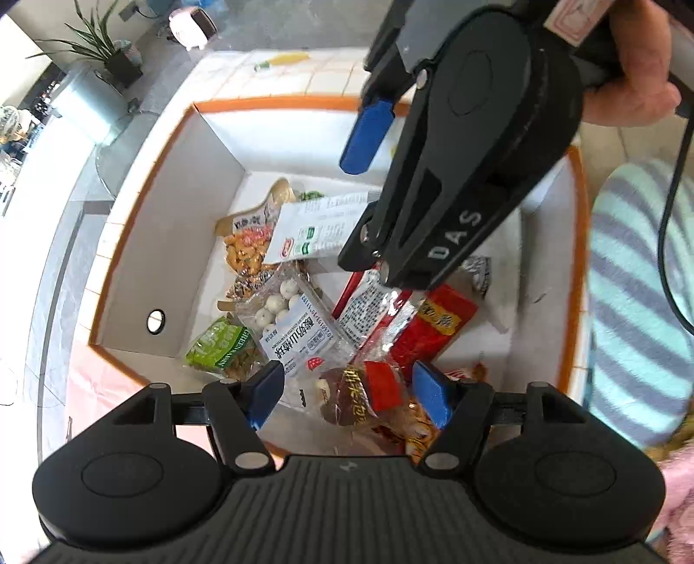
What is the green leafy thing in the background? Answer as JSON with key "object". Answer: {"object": "potted plant"}
Going by depth from the camera, is point (x=398, y=552) the nearer one relative to point (x=101, y=376)? True or false? Answer: true
How far off is the red packet at (x=434, y=326) from whoever took this picture? (in cm) Round it. Reply in plain English. Answer: It's roughly 19 cm from the lens.
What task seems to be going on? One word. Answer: Picking
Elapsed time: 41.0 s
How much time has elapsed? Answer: The elapsed time is 41.0 s.
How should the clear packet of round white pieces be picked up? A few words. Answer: Gently, by the packet's edge.
